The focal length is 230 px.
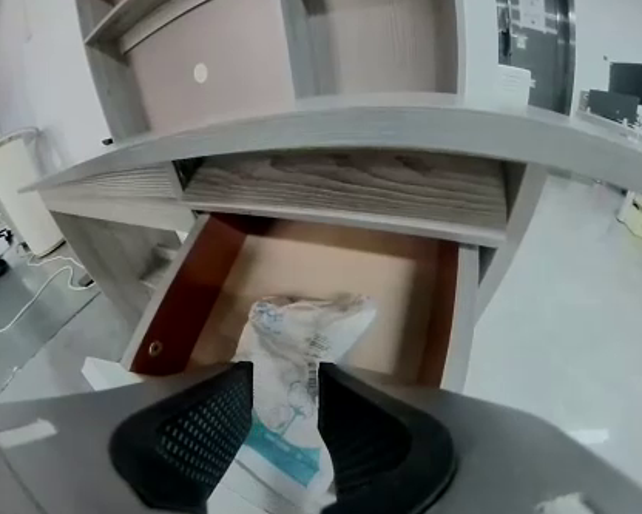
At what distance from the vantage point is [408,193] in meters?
0.110

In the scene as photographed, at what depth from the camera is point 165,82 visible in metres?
0.466

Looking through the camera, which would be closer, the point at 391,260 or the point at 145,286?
the point at 391,260

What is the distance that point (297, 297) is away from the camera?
0.185m

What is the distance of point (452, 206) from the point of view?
0.337 ft

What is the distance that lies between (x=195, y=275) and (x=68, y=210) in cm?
38.5

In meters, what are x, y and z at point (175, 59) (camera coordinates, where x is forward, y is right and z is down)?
(0.419, -0.363, -0.527)

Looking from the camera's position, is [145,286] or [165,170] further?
[145,286]

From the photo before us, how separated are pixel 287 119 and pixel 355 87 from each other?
0.448m

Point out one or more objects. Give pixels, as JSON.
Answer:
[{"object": "crumpled white-and-teal packet", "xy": [290, 328]}]

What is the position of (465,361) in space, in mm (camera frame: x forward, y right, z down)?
(96, 67, 47)

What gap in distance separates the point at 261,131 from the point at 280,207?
0.214 ft

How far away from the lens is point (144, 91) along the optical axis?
0.494 m

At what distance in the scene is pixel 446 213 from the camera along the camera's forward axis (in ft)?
0.338

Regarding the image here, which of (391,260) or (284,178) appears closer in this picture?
(284,178)

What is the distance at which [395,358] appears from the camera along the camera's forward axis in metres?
0.151

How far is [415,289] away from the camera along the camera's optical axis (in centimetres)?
17.2

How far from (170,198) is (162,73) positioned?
630 mm
